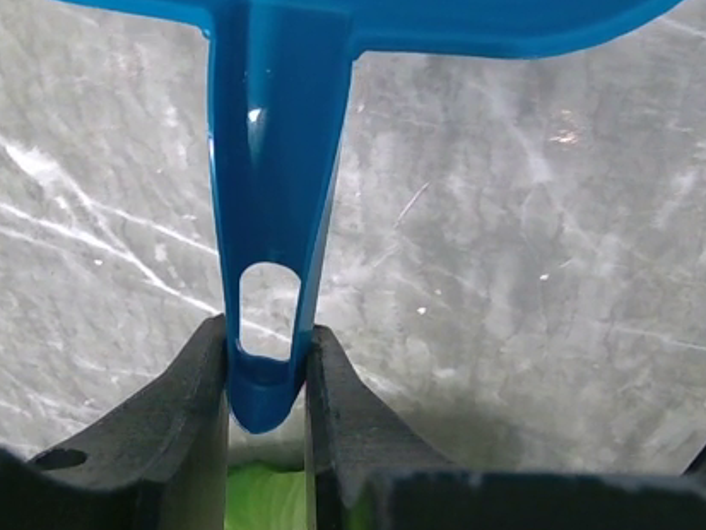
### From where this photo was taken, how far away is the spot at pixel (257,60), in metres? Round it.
Approximately 0.10 metres

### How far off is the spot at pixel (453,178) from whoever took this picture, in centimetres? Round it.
Approximately 21 centimetres

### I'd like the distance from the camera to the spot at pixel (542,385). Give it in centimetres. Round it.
Approximately 26 centimetres

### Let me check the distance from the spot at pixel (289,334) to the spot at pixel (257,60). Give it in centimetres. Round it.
Approximately 17 centimetres

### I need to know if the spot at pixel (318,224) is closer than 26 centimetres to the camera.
Yes

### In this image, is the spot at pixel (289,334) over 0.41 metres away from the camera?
No

